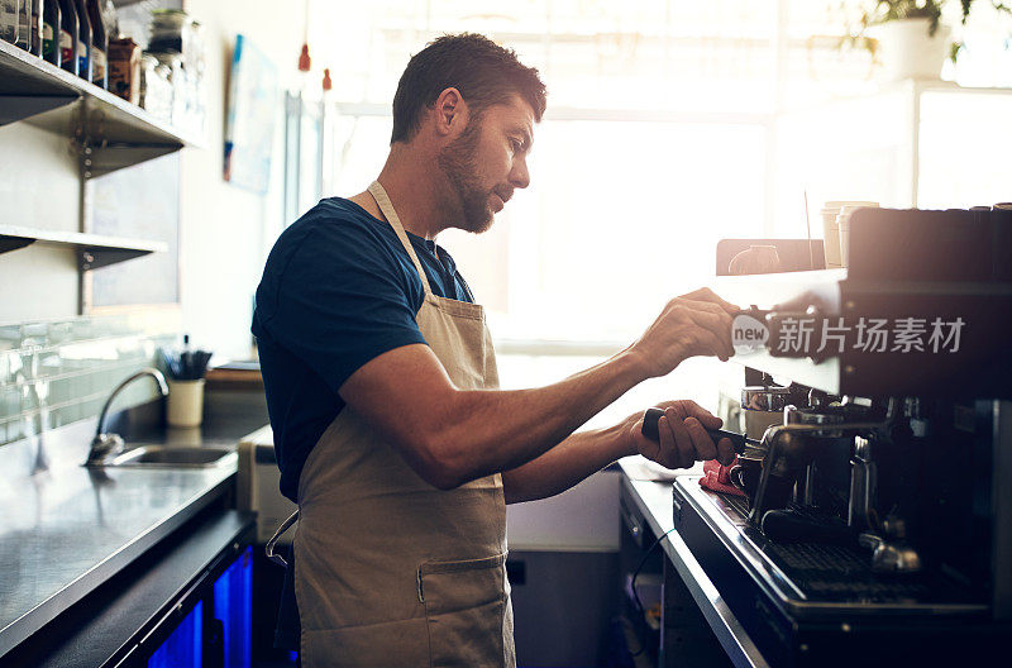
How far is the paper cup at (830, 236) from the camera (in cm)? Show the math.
Edges: (829, 204), (831, 268)
Physical span: about 11.4 cm
Span in pixels = sqrt((831 - 829)^2 + (268 - 204)^2) = 64 px
Focal length: about 820 px
Depth = focal length * physical span / span in pixels = 820 * 11.4 / 64 = 146.1 cm
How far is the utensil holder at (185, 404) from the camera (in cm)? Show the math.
Edges: (185, 380), (185, 429)
Physical span: about 16.9 cm
Span in pixels = 429 - 380 = 49 px
Depth = focal length * physical span / span in pixels = 820 * 16.9 / 49 = 282.8 cm
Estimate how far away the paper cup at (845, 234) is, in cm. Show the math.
Edges: (875, 202), (840, 267)
Physical span: about 11.8 cm
Span in pixels = sqrt((875 - 840)^2 + (267 - 202)^2) = 74 px
Depth = focal length * physical span / span in pixels = 820 * 11.8 / 74 = 130.8 cm
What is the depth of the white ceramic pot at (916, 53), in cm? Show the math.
Edges: (875, 34), (949, 34)
Physical span: about 24.7 cm
Span in pixels = 949 - 875 = 74 px
Depth = focal length * physical span / span in pixels = 820 * 24.7 / 74 = 273.7 cm
